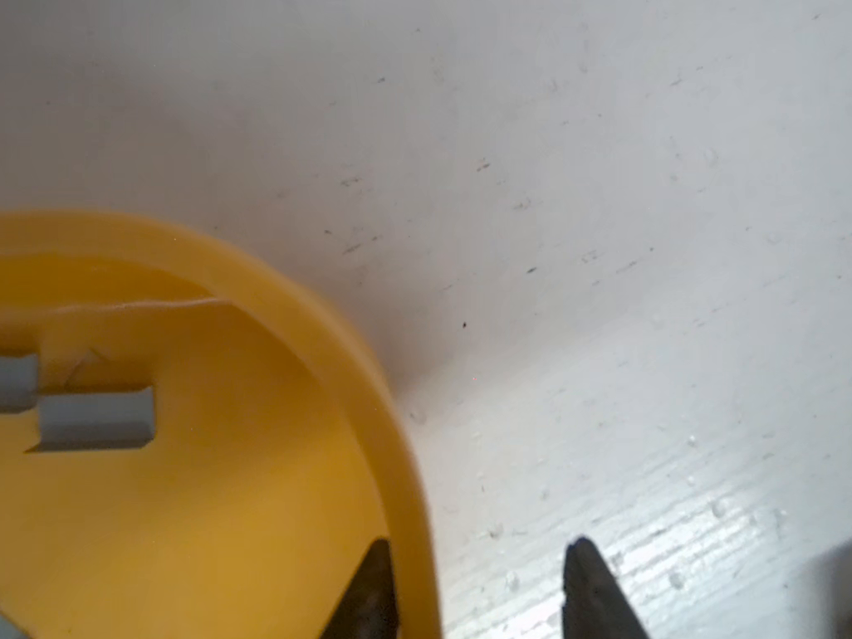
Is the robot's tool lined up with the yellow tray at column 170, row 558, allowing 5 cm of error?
No.
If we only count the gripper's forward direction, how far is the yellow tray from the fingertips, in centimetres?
2.8
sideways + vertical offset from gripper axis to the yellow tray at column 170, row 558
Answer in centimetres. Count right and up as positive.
-7.3, -3.5
